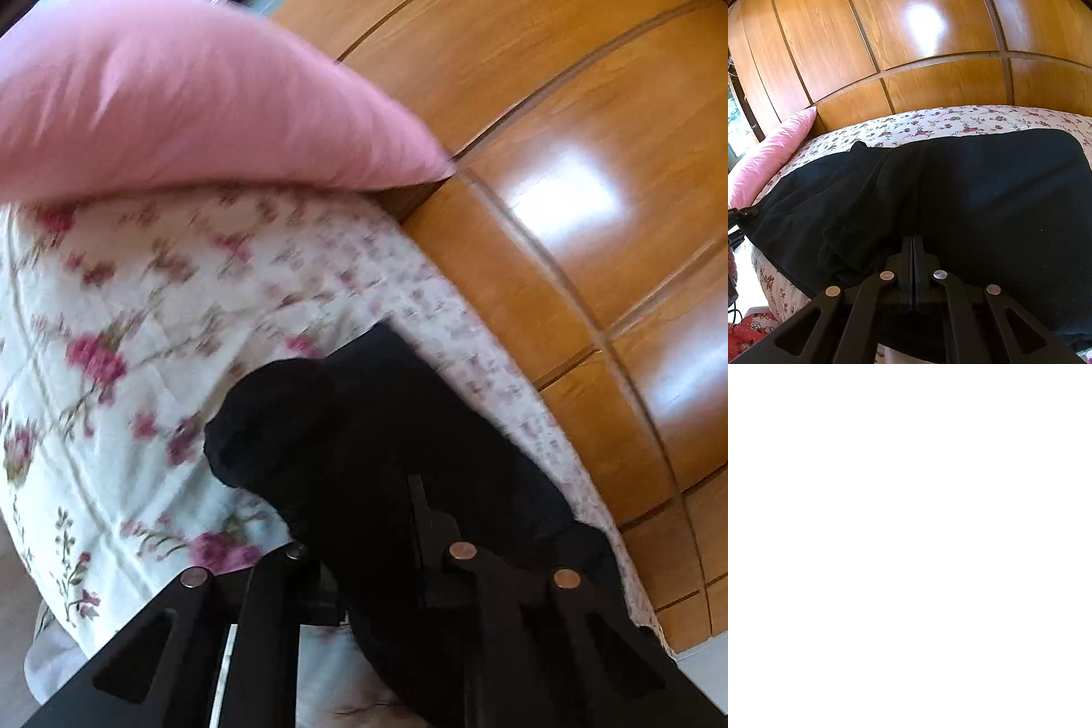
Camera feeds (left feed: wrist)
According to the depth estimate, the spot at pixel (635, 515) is 19.1in from the camera.
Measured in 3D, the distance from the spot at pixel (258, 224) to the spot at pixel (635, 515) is 31.2in.
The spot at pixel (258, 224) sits 9.6in from the camera.
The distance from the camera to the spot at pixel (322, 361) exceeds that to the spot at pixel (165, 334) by 2.1in.
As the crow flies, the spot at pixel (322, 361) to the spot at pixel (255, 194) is 7.1in.
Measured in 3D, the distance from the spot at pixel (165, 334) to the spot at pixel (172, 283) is 1.4in.
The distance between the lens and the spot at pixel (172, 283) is 6.1in.
